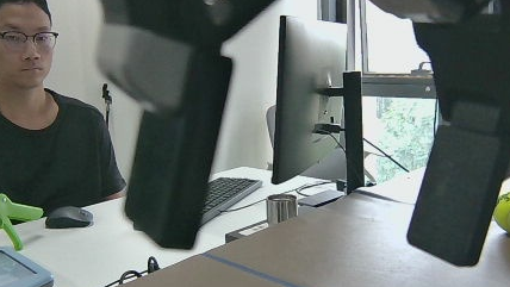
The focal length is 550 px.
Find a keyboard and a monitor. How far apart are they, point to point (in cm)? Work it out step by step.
Keyboard: at (226, 192), depth ≈ 147.4 cm
Monitor: at (311, 43), depth ≈ 114.7 cm
Difference across the image ≈ 38.6 cm
Depth difference = 147.4 − 114.7 = 32.7 cm
Distance = √(difference across the image² + depth difference²) = √(38.6² + 32.7²) = 50.6 cm
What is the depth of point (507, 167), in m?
0.202
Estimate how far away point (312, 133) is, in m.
1.215
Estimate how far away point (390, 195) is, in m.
1.081
